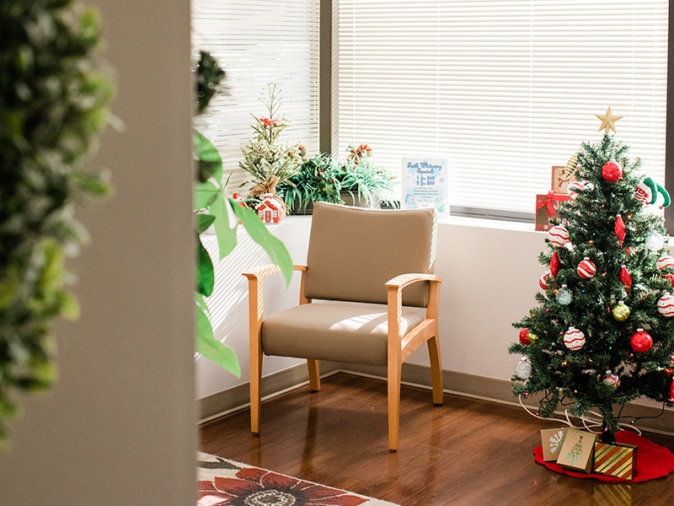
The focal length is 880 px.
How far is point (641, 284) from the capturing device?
11.6 feet

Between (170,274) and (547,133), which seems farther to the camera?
(547,133)

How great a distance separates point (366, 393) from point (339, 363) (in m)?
0.42

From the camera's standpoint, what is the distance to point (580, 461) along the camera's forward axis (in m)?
3.53

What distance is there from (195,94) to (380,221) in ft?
11.4

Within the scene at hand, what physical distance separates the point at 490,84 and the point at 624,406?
1.78 metres

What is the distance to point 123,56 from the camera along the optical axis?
64 cm

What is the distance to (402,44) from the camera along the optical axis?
16.2ft

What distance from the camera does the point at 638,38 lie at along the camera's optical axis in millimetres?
4105

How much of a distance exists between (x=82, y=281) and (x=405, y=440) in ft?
11.3

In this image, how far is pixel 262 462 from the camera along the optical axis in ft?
12.2

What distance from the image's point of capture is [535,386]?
365cm

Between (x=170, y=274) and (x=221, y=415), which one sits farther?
(x=221, y=415)

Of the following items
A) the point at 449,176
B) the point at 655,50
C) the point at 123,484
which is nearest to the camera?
the point at 123,484

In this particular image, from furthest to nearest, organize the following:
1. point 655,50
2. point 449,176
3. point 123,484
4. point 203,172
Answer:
point 449,176 → point 655,50 → point 203,172 → point 123,484

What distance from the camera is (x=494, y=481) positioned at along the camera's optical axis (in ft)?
11.4

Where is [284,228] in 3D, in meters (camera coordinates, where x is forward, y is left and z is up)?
(4.62, 0.28, 0.13)

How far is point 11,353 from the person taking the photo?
1.25ft

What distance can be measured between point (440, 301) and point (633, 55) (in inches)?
61.0

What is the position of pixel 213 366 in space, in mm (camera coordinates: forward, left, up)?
(4261, 595, -547)

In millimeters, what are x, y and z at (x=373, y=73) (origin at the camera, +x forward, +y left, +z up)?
(5059, -211, 1030)

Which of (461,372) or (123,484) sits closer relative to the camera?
(123,484)

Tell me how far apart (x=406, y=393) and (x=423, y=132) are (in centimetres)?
144
